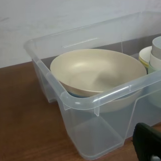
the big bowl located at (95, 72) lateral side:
Right
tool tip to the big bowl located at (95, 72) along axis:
31.2 centimetres
